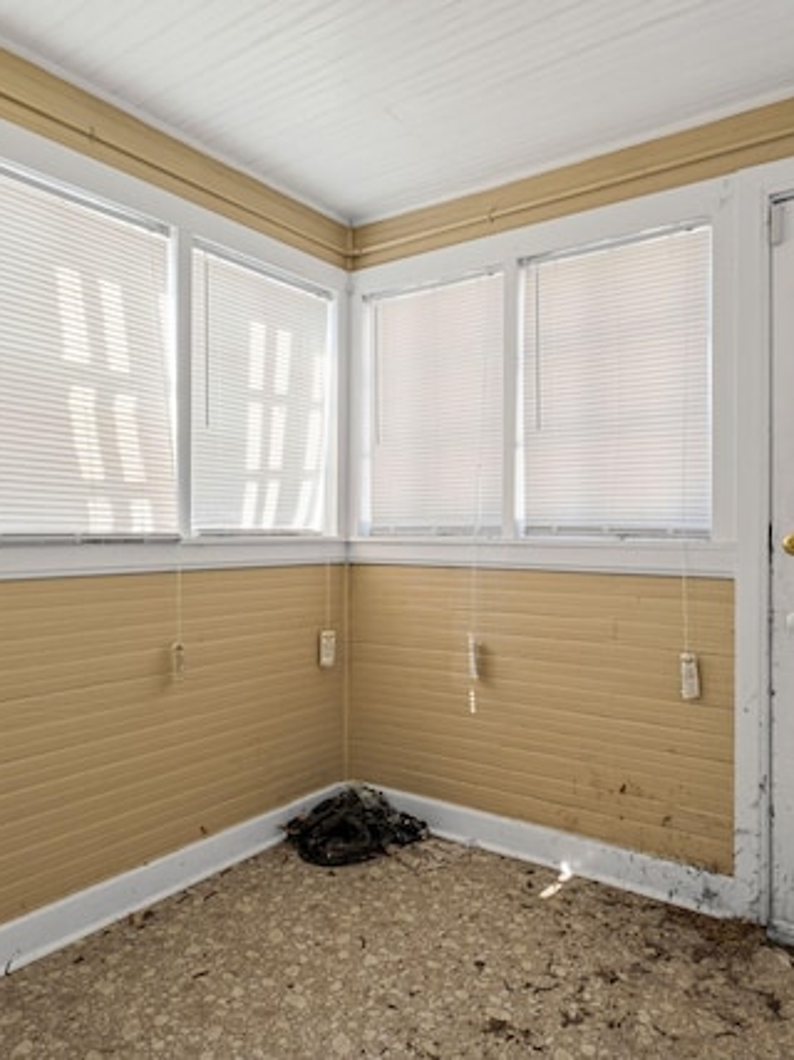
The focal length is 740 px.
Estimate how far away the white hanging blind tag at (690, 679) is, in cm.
259.4
